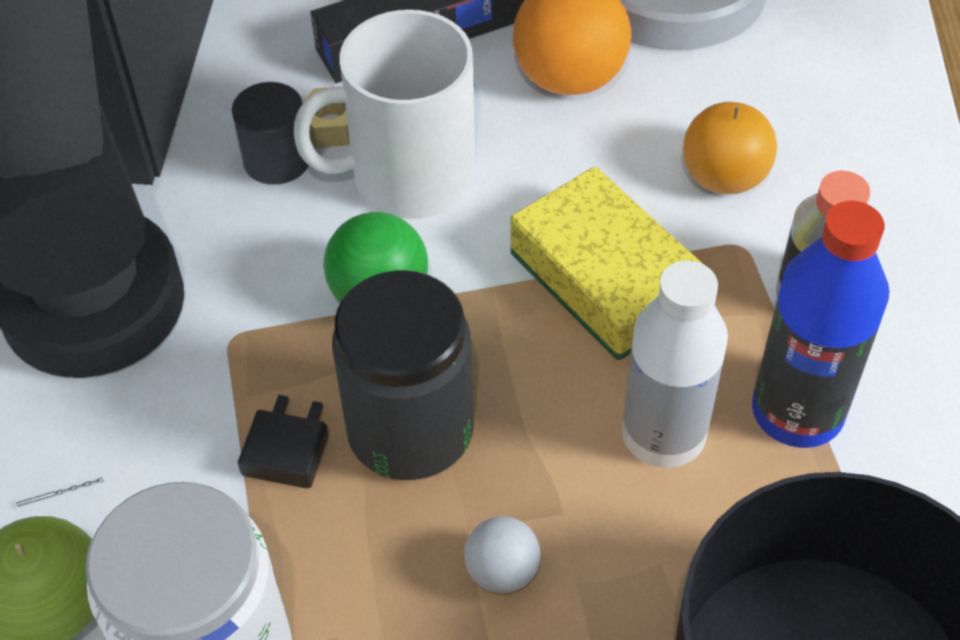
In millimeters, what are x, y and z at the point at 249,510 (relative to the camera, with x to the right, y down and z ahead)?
(-136, 113, 858)

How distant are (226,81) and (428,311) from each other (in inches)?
13.98

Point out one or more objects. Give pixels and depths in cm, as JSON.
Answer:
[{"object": "jar", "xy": [404, 374], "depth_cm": 77.6}, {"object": "ball", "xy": [371, 250], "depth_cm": 89.0}]

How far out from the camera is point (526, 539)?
2.632 ft

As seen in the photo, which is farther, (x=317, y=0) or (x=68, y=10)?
(x=317, y=0)

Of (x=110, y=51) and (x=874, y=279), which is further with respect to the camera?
(x=110, y=51)

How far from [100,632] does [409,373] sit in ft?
0.76

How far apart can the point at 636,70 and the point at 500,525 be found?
41.1cm

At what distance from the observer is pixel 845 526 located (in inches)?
31.35

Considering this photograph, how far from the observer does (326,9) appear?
1054 mm

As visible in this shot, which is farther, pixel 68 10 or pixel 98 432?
pixel 98 432

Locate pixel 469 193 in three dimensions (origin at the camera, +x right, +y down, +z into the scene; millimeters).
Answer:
(-7, -87, 1000)

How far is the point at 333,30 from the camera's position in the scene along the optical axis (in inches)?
40.97

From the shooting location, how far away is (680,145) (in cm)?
102.4

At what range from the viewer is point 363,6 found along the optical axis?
105.5 cm

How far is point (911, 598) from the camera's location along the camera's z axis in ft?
2.67

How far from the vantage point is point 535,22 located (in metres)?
1.00

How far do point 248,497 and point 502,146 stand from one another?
31.9cm
